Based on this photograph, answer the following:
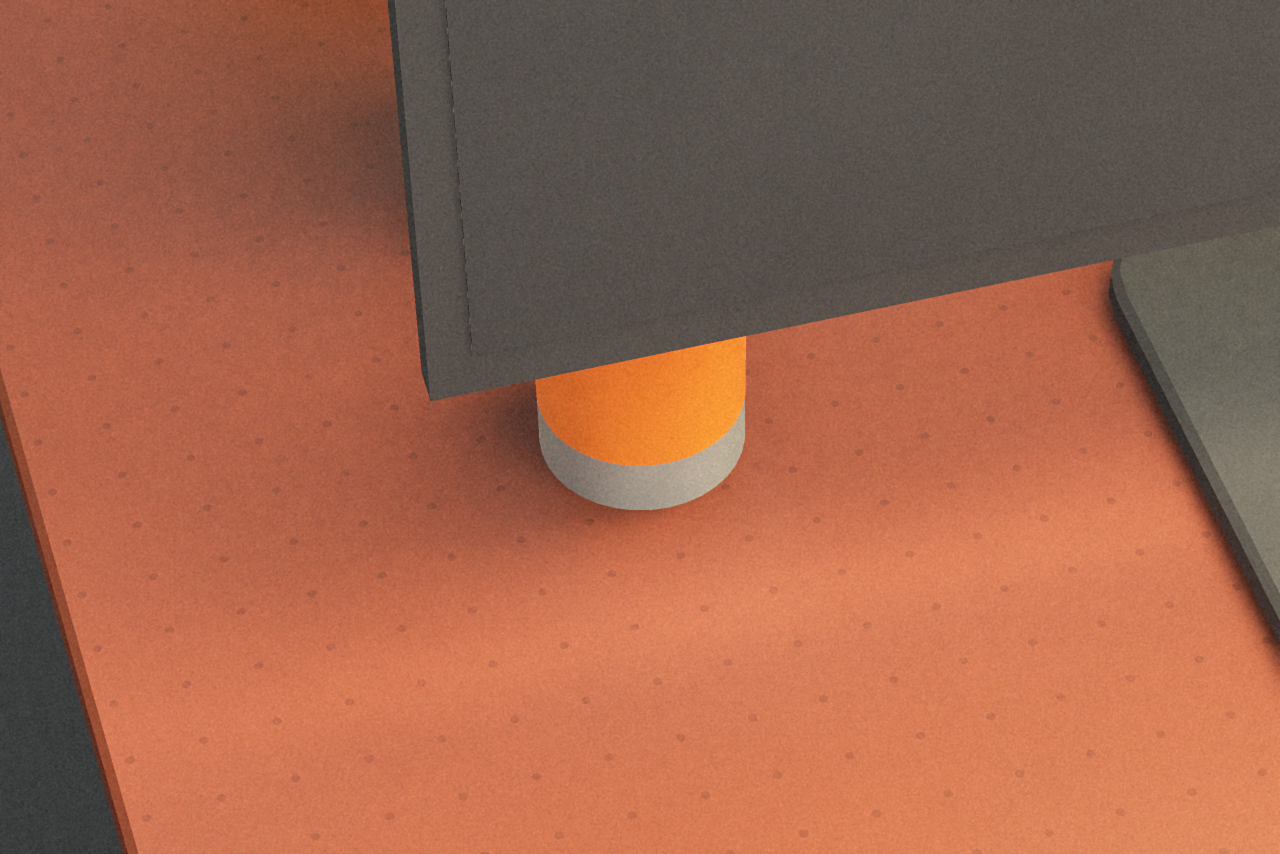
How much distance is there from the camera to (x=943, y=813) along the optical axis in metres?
0.750

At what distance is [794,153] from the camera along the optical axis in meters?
0.686

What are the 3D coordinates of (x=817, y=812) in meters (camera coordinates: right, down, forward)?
(0.037, 0.081, 0.751)

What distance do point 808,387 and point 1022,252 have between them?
11.9 cm

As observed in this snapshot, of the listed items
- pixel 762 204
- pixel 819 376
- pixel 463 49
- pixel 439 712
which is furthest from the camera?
pixel 819 376

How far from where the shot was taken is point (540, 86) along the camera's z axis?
657 millimetres

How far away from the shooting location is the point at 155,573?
2.622 ft

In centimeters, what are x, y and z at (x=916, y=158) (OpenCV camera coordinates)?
(5.3, -5.2, 69.6)

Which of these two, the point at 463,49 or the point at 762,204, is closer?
the point at 463,49

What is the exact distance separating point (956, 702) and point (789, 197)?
134 millimetres

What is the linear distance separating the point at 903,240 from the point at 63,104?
28.0 centimetres

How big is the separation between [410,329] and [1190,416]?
0.183 m

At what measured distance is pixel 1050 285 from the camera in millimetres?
855

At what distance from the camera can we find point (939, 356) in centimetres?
84.0

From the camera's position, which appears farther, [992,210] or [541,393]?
[541,393]

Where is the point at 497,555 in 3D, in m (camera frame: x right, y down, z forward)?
(-0.032, 0.029, 0.801)

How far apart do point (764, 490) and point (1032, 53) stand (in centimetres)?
16.1

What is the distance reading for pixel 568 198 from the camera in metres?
0.679

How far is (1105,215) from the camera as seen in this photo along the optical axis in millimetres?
722

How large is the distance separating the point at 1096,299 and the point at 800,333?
7.1 centimetres

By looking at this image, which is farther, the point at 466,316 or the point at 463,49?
the point at 466,316

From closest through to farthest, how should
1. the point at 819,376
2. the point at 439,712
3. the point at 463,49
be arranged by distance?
the point at 463,49
the point at 439,712
the point at 819,376

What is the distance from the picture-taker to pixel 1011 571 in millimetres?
795
